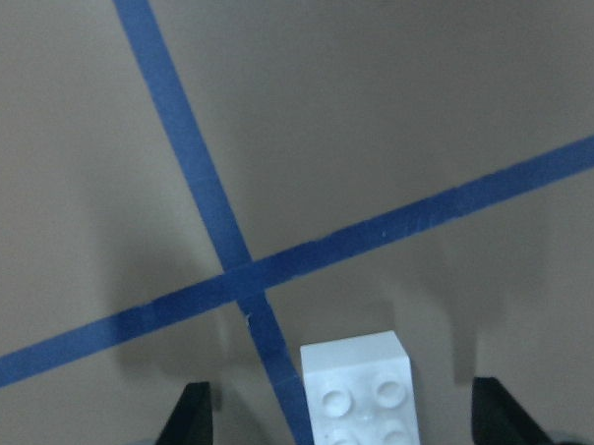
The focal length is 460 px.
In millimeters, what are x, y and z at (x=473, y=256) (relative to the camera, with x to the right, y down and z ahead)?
(58, 11, 148)

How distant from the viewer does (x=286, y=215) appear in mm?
145

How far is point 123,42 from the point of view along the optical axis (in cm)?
13.5

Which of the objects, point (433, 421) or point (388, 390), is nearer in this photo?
point (388, 390)

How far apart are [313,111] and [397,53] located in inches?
1.21

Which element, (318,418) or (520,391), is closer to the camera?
(318,418)

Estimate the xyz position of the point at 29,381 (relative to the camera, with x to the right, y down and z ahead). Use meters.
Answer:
(-0.089, 0.053, 0.152)

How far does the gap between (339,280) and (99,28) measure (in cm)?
10.5

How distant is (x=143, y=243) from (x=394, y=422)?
9.5cm

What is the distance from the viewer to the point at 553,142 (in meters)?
0.143

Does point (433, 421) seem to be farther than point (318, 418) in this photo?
Yes

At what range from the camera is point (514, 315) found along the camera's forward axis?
0.152 metres

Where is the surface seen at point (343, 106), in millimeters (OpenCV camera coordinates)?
(14, -35, 140)

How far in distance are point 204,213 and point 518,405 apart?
0.107 meters

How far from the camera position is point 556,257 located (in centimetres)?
14.9

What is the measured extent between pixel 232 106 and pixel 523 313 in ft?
0.384

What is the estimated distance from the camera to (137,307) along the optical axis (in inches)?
5.85

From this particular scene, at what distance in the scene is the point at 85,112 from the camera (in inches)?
5.45

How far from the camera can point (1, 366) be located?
0.494 feet

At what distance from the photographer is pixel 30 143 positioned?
139 millimetres

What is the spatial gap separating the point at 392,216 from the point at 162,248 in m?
0.074
